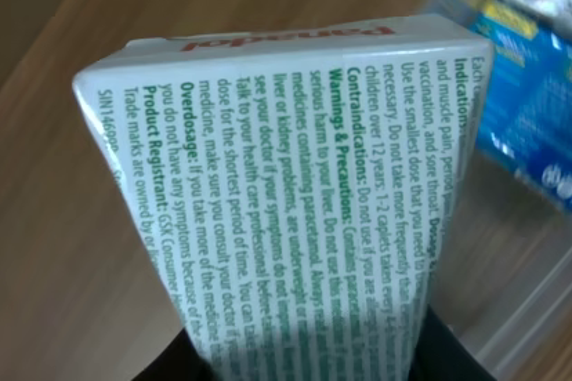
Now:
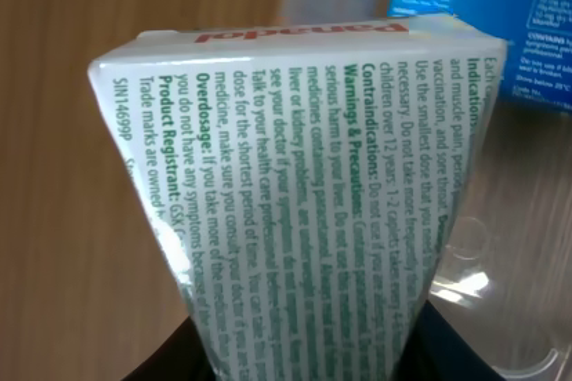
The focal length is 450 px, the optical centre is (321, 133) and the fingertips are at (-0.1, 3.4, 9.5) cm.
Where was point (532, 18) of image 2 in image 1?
[524, 108]
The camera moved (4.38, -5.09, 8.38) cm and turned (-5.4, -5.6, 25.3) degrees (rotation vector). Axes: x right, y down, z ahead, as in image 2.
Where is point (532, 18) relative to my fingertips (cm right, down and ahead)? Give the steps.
Same point in image 1: (524, 108)
Lens distortion: small
With the camera's turn undone = (524, 108) rotated by (5.4, 5.6, -25.3) degrees = (540, -36)
Parallax in y = -36 - 18 = -54 px
Pixels from centre = -36 - 133 = -169 px
Depth = (focal length * move down - pixels from centre * move ahead) / parallax = (450 * (-5.09) - (-169) * 8.38) / (-54) = (-2290.5 - (-1416.22)) / (-54) = -874.28 / (-54) = 16.2 cm
Right of the camera = (x - centre x) * depth / focal length = (532 - 321) * 16.2 / 450 = 7.6 cm
Down from the camera = (y - centre y) * depth / focal length = (18 - 133) * 16.2 / 450 = -4.1 cm
Offset = (right, down, depth) - fingertips = (7.6, -4.1, 16.2) - (-0.1, 3.4, 9.5) = (7.7, -7.5, 6.7) cm
Between the fingers? no
